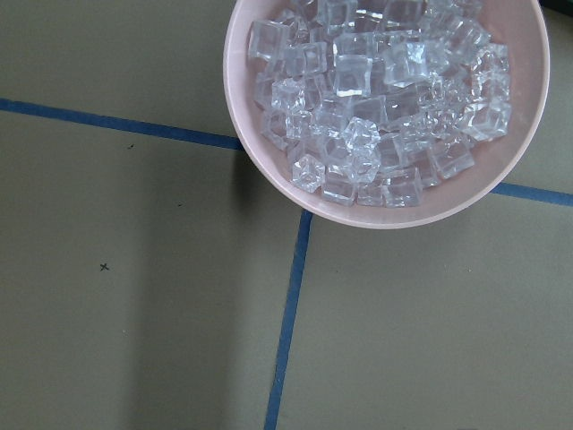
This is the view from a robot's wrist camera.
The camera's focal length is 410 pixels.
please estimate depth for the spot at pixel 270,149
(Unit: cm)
roughly 30.6 cm
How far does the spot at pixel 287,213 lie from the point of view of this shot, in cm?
roughly 36.2 cm
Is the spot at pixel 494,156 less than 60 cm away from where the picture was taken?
yes
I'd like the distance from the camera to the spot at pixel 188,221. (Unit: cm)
roughly 36.3 cm
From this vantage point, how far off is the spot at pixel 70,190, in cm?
roughly 36.3 cm
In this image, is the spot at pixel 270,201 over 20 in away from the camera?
no
